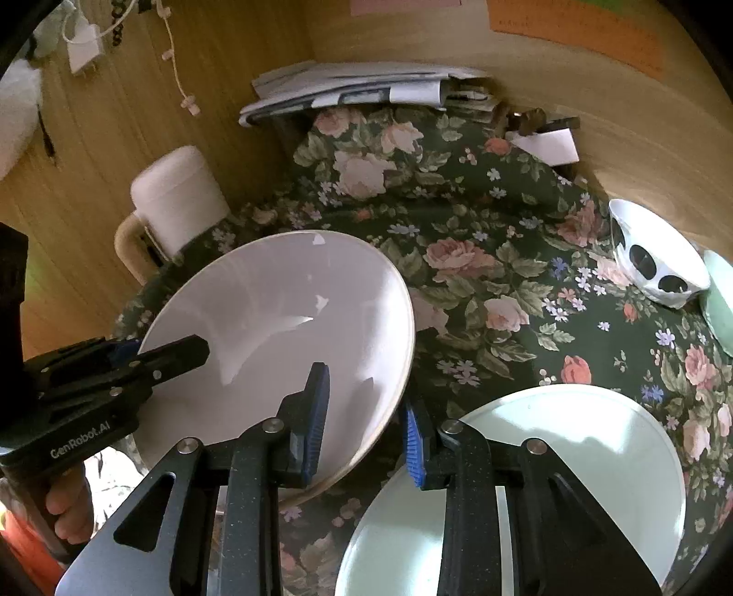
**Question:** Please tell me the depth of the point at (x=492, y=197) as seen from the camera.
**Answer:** approximately 8.8 inches

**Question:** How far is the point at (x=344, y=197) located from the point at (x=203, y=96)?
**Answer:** approximately 8.1 inches

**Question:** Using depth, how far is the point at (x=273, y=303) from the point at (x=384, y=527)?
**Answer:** approximately 5.8 inches

